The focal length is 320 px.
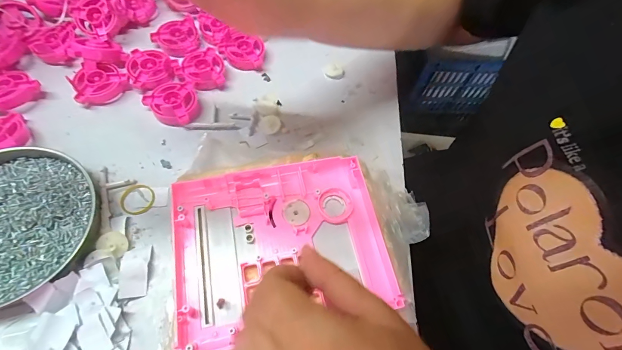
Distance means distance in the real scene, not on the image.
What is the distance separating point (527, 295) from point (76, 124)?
41.6 cm

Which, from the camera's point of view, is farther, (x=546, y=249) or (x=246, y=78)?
(x=246, y=78)

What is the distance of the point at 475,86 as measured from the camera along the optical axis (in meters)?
0.95

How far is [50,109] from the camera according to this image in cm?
33.3

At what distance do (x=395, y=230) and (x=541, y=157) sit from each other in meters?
0.13

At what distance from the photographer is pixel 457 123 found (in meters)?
1.08

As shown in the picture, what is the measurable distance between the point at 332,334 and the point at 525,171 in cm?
15.2

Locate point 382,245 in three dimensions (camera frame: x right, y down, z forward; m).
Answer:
(0.059, 0.059, 0.266)

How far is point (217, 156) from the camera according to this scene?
12.51 inches

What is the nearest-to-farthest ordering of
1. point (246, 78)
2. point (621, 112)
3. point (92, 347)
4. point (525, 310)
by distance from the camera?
1. point (621, 112)
2. point (525, 310)
3. point (92, 347)
4. point (246, 78)

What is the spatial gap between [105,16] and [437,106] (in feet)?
3.00

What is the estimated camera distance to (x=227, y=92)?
371 mm

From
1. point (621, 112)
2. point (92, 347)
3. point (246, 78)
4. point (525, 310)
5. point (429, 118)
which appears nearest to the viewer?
point (621, 112)

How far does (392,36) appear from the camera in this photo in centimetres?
29.3

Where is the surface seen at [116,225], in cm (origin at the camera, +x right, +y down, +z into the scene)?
(-17.2, 4.4, 28.1)

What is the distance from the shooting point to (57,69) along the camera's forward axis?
35.9cm

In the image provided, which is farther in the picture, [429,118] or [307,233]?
[429,118]

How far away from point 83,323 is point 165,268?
2.55 inches

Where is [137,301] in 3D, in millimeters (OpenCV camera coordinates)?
(-141, 103, 258)

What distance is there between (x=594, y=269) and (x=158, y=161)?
0.34 m

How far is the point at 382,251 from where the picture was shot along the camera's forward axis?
0.26 meters

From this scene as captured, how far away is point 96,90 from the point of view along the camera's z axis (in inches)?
13.18

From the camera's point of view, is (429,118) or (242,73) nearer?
(242,73)
